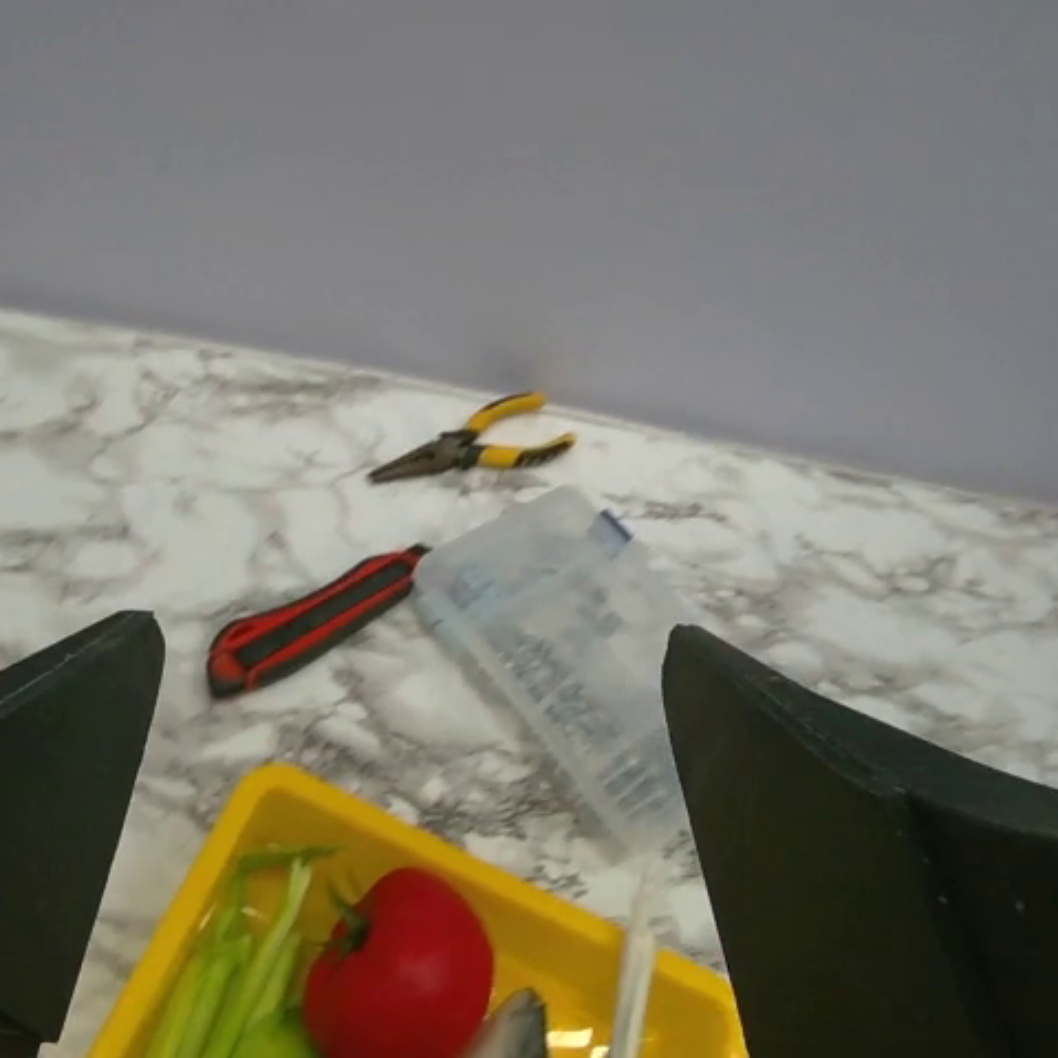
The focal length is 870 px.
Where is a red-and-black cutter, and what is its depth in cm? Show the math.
Position in the image: (314, 624)
Opposite edges: (206, 673), (414, 577)
Size in the image = √((414 − 206)² + (673 − 577)²) = 229 px
Actual size ≈ 13.4 cm
Depth = focal length × actual size / size in the image = 870 × 13.4 / 229 = 50.9 cm
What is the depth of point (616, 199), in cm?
54.1
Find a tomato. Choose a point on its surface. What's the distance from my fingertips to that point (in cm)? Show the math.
Where the fingertips would meet: at (403, 648), depth ≈ 14.9 cm
Tomato: at (395, 970), depth ≈ 33.3 cm
Ahead = object depth − fingertip depth = 33.3 − 14.9 = 18.4 cm
Right of the fingertips ≈ -1.1 cm
Down from the fingertips ≈ 14.9 cm
Straight-line distance = √(ahead² + right² + down²) = √(18.4² + (-1.1)² + 14.9²) = 23.7 cm
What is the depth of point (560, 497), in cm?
55.7
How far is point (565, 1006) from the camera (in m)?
0.412
